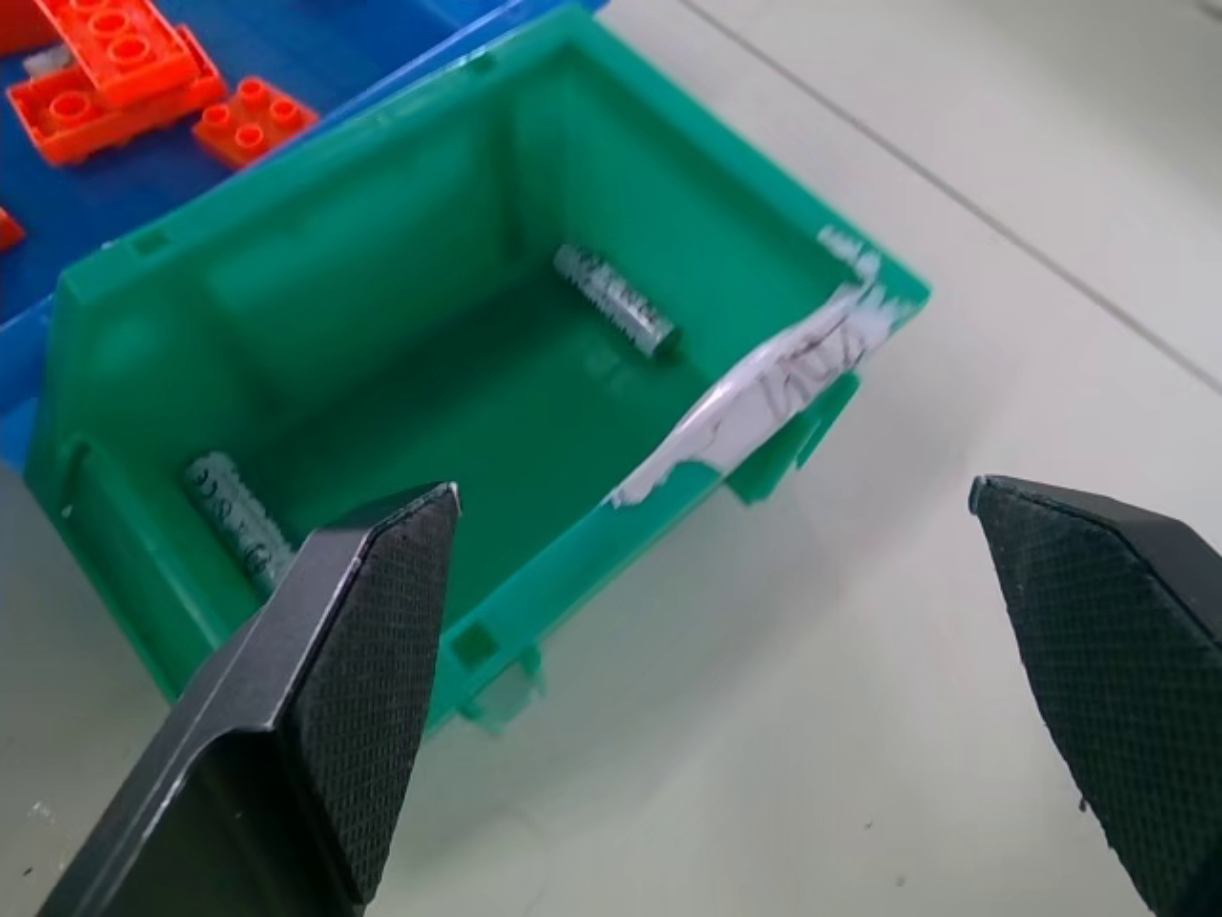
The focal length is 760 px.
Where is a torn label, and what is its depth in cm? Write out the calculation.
Location: (785, 381)
Endpoints: (728, 372), (778, 430)
Span in the image = √((778 - 728)² + (430 - 372)²) = 77 px
Real span ≈ 1.8 cm
Depth = focal length × real span / span in the image = 760 × 1.8 / 77 = 17.8 cm
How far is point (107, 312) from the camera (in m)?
0.16
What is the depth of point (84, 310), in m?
0.16
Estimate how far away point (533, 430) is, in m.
0.23
